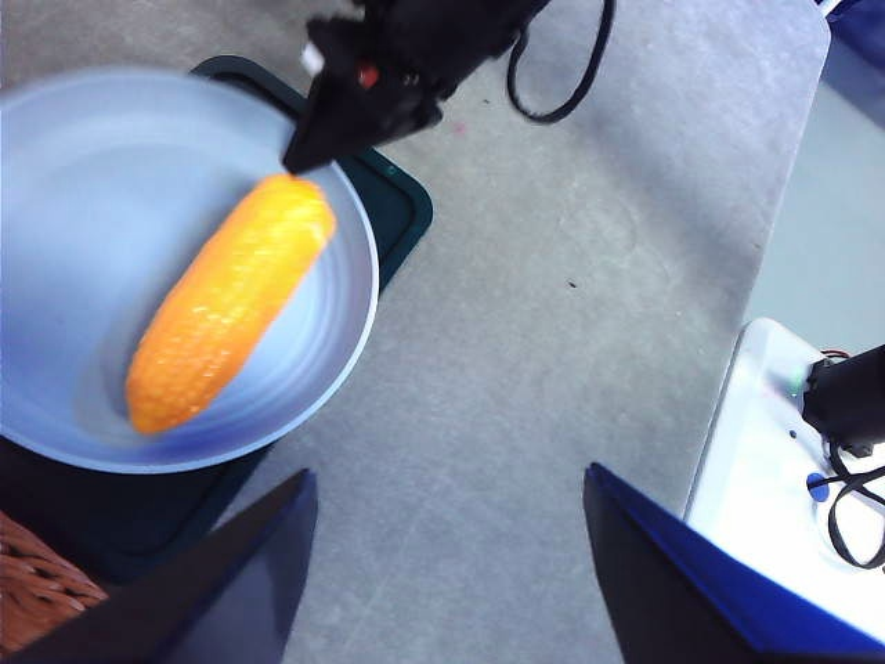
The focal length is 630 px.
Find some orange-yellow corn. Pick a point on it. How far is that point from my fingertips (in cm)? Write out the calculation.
Where the fingertips would meet: pixel (458, 483), depth ≈ 12.3 cm
Orange-yellow corn: pixel (228, 318), depth ≈ 28.5 cm
Ahead = object depth - fingertip depth = 28.5 - 12.3 = 16.2 cm
Right of the fingertips ≈ -10.2 cm
Down from the fingertips ≈ -3.6 cm
Total distance = √(ahead² + right² + down²) = √(16.2² + (-10.2)² + (-3.6)²) = 19.5 cm
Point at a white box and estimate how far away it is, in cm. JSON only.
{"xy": [788, 458], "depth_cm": 43.7}
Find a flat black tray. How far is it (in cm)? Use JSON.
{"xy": [403, 208], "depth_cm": 39.6}
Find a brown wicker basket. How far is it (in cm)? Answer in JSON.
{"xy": [35, 596], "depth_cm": 21.5}
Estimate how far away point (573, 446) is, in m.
0.38
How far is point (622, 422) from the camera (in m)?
0.40
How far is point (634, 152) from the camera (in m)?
0.50
